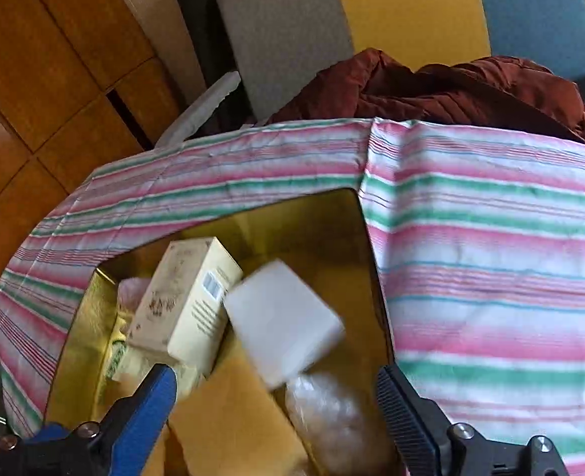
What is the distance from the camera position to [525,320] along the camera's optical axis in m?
0.167

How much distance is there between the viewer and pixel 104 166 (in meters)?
0.669

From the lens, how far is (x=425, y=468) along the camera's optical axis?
0.197ft

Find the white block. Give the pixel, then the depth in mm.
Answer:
[281,329], 195 mm

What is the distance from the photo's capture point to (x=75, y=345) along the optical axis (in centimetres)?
23.3

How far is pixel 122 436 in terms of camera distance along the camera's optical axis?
0.064 metres

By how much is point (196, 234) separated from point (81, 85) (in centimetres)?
106.8

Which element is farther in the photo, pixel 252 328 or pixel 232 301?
pixel 232 301

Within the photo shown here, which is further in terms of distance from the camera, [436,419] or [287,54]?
[287,54]

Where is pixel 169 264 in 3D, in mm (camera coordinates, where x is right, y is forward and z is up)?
(-100, 237, -20)

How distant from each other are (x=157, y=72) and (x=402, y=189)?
1.352 metres

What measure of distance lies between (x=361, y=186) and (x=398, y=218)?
0.169 ft

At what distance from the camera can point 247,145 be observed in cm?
44.4

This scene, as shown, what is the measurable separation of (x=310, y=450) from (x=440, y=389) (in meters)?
0.088

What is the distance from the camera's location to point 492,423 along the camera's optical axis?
0.432 ft

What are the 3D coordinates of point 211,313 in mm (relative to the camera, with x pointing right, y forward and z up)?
(-62, 224, -57)

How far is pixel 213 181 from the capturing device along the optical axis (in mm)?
408

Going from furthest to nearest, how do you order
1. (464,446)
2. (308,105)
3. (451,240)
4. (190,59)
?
(190,59) > (308,105) > (451,240) > (464,446)
